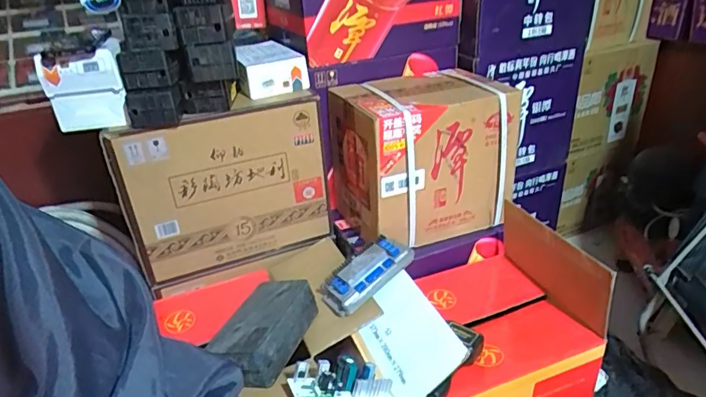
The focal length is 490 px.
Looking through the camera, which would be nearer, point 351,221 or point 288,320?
point 288,320

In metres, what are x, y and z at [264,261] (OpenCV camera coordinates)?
(-0.181, 0.130, 1.008)

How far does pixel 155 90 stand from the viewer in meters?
0.797

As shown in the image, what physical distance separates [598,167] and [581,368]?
2.807ft

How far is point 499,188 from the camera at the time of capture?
100.0 cm

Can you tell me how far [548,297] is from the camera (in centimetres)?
89.5

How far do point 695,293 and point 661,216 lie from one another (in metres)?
0.315

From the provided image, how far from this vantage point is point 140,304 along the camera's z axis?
0.956 ft

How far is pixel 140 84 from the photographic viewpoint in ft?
2.620

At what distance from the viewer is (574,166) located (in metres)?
1.431

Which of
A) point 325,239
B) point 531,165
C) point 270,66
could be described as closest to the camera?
point 270,66

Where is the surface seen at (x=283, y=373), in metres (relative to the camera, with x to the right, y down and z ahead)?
(-0.108, 0.273, 0.759)

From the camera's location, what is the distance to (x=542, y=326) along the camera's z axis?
2.783 feet

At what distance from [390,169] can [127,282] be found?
2.049 ft

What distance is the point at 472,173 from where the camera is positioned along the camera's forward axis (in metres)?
0.962

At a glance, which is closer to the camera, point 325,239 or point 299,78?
point 299,78

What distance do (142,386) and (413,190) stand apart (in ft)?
2.274

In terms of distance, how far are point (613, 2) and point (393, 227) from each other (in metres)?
0.888

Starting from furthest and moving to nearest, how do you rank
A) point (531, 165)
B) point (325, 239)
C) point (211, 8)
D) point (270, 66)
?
point (531, 165) > point (325, 239) > point (270, 66) > point (211, 8)

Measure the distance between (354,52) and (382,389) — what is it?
0.643 metres

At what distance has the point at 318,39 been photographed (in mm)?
936

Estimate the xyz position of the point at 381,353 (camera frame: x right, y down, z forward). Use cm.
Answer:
(4.6, 25.1, 78.5)

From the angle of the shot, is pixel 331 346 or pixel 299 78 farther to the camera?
pixel 299 78
